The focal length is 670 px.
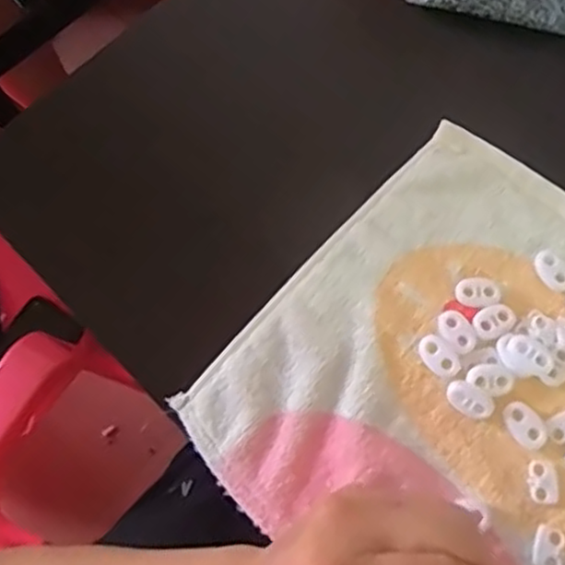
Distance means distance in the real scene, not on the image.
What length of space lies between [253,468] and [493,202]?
0.187 m

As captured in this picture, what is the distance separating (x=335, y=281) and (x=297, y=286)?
0.020m

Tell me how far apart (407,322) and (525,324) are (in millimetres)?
58

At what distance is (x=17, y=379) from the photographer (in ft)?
2.010

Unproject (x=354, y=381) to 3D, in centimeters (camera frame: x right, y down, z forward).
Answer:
(3.6, 4.7, 34.3)

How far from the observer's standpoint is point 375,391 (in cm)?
34.1

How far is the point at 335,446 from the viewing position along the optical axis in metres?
0.334

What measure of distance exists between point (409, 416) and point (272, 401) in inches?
2.63

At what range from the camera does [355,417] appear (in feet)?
1.103

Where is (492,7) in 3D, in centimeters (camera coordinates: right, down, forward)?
(13.2, -17.2, 40.0)

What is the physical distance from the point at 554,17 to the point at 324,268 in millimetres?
213

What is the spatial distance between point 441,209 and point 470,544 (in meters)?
0.175

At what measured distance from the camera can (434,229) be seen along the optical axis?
36.4cm

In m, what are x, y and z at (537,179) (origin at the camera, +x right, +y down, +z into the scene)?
(0.144, -0.059, 0.374)

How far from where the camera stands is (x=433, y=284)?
356 millimetres

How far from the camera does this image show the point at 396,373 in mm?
344

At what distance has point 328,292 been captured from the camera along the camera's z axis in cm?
35.8

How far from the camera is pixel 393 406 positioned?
0.339 meters
